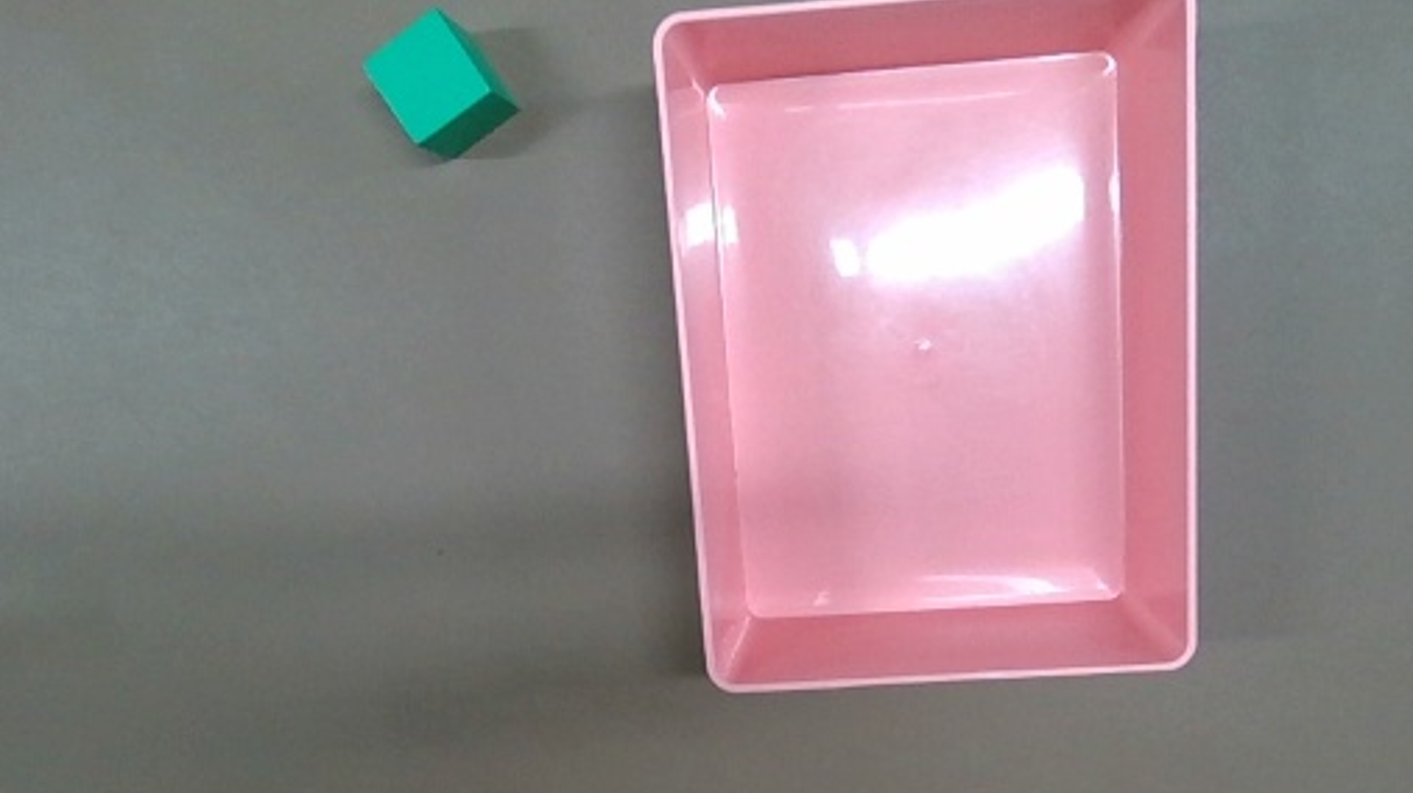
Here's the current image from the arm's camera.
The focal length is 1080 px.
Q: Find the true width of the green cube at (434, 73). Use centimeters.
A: about 5 cm
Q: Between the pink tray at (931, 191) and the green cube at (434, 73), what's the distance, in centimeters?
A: about 26 cm
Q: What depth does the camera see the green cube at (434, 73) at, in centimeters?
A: about 54 cm
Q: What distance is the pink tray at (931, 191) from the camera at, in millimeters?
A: about 581 mm
